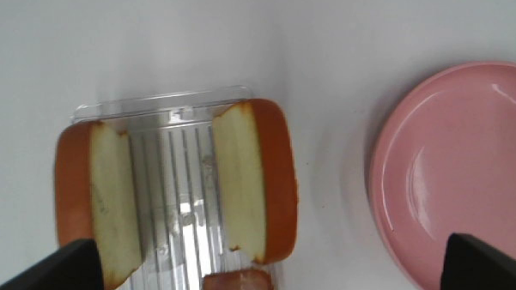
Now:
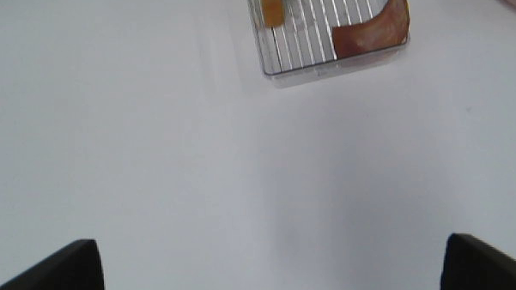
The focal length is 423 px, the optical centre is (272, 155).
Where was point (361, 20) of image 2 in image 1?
[239, 263]
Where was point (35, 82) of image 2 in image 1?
out of view
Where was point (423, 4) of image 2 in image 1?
[312, 251]
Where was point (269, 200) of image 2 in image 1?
out of view
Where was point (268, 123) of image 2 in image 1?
out of view
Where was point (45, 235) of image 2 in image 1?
out of view
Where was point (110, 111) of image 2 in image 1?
out of view
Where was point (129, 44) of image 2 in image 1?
out of view
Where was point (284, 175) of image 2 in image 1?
out of view
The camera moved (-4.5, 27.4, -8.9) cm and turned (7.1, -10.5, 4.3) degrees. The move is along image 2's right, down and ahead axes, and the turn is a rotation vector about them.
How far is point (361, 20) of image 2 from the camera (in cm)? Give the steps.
In image 1: (239, 263)
Lens distortion: small
With the camera's turn undone = (239, 263) rotated by (-7.1, 10.5, -4.3) degrees = (328, 321)
Parallax in y = 321 - 20 = 301 px
Pixels from centre = 321 - 155 = 166 px
Depth = (focal length * move down - pixels from centre * move ahead) / parallax = (423 * 27.4 - 166 * (-8.9)) / 301 = (11590.2 - (-1477.4)) / 301 = 13067.6 / 301 = 43.4 cm
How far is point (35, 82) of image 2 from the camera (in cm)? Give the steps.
In image 1: out of view, so can't triangulate
Depth: about 46.4 cm
